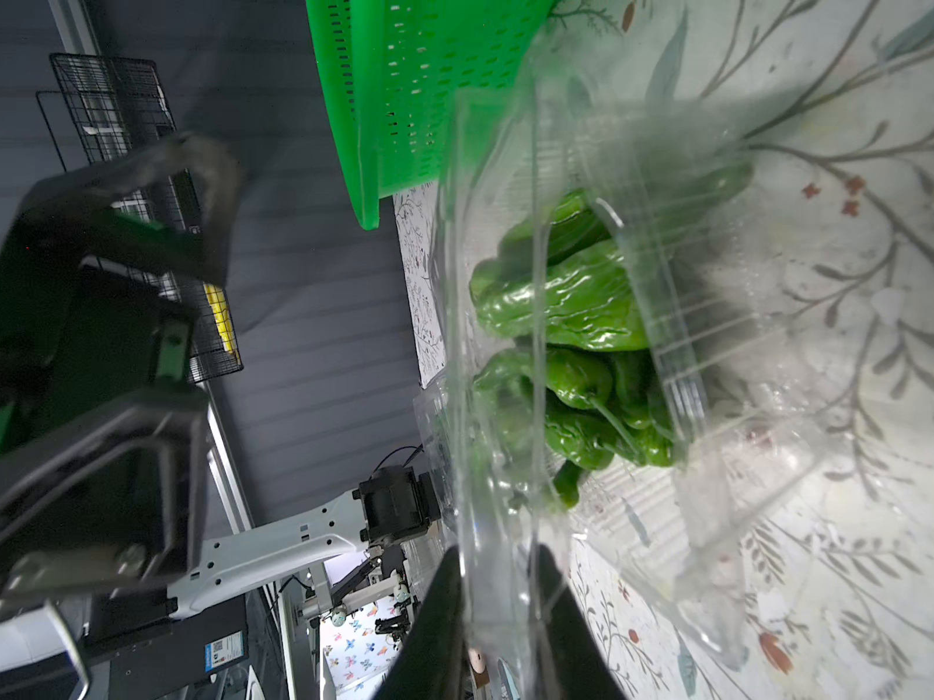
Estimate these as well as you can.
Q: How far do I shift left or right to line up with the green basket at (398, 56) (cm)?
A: 4.6 left
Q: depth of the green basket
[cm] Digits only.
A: 16.7
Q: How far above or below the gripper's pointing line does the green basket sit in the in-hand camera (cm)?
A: 11.5 up
